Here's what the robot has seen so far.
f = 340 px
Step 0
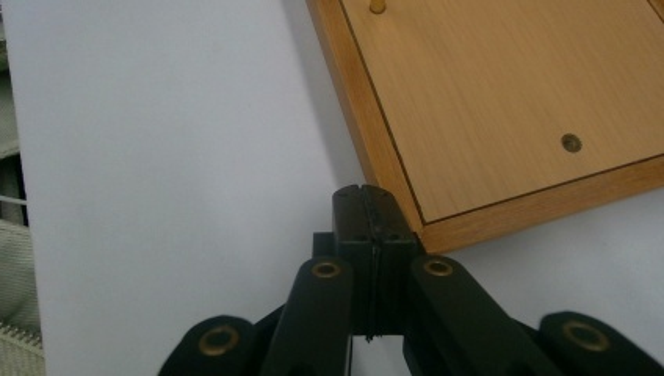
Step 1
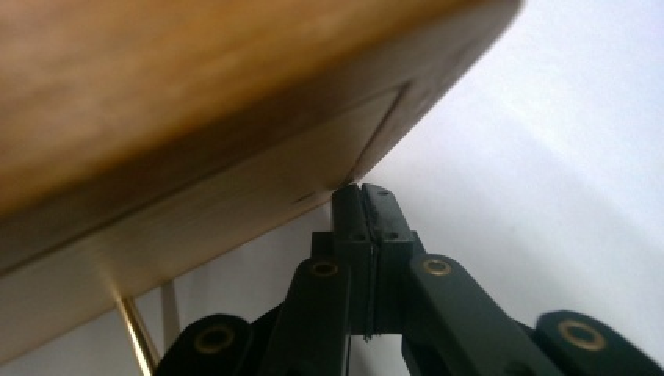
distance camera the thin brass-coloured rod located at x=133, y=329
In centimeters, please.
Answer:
12.3 centimeters
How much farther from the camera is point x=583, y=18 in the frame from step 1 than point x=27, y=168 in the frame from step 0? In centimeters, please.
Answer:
3.9 centimeters
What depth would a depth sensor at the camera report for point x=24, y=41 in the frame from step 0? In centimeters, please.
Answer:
14.4 centimeters
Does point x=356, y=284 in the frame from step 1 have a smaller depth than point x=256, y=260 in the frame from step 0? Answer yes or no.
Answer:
yes
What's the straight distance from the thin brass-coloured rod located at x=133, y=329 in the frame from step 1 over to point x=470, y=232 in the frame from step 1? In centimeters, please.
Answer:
12.8 centimeters
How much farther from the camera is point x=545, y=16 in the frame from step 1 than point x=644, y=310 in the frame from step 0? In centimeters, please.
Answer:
5.9 centimeters
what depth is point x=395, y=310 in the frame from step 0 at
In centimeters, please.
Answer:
7.6 centimeters
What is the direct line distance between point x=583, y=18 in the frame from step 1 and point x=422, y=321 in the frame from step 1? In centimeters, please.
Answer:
18.5 centimeters
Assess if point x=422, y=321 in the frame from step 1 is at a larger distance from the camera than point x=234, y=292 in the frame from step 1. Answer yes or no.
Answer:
no
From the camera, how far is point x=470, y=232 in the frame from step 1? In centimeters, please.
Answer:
12.5 centimeters
